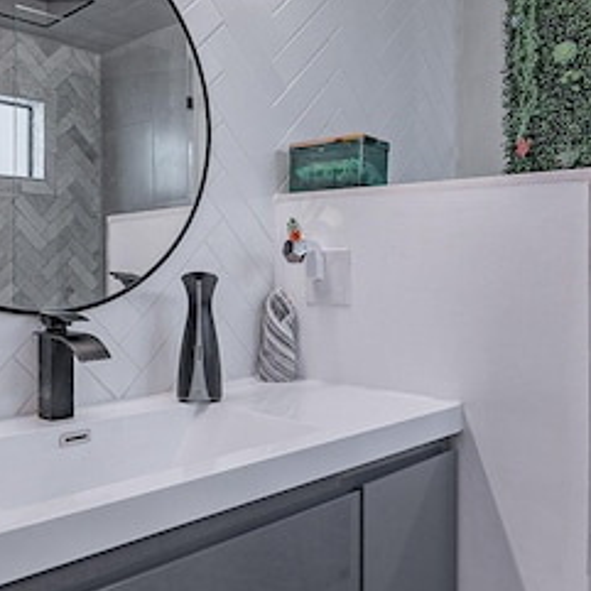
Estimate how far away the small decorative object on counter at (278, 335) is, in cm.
177.2
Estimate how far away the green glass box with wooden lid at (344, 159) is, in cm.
181.9
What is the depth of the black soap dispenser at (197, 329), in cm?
153.4
